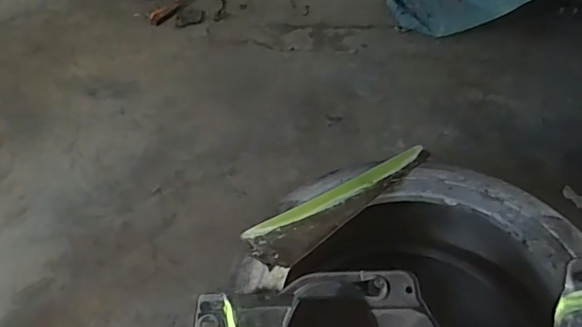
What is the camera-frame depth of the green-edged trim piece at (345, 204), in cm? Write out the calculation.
Opposite edges: (248, 247), (429, 155)
Real size across the view ≈ 32.4 cm
Size in pixels = √((429 − 248)² + (247 − 155)²) = 203 px
Focal length ≈ 510 px
Distance = focal length × real size ÷ size in pixels = 510 × 32.4 ÷ 203 = 81.4 cm
